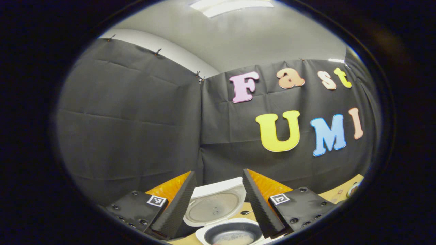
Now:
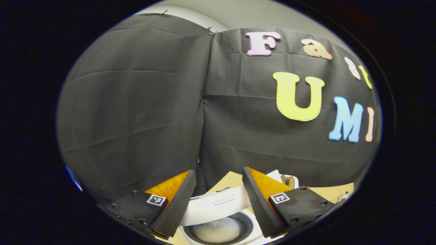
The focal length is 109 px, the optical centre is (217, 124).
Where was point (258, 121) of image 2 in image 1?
[250, 160]
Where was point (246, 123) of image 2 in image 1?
[240, 162]
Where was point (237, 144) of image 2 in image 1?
hidden
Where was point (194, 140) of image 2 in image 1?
[197, 181]
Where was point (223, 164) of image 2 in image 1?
hidden
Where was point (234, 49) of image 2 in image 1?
[221, 98]
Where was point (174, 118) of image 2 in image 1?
[178, 164]
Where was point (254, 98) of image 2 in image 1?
[243, 141]
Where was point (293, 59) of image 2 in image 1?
[270, 99]
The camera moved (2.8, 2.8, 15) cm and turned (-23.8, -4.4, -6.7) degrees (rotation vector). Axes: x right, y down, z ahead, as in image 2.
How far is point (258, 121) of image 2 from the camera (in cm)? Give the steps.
Same point in image 1: (250, 160)
Lens distortion: too large to triangulate
Depth by eye ≈ 64.5 cm
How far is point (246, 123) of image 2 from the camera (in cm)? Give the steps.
Same point in image 1: (240, 162)
Lens distortion: too large to triangulate
Depth by eye ≈ 68.9 cm
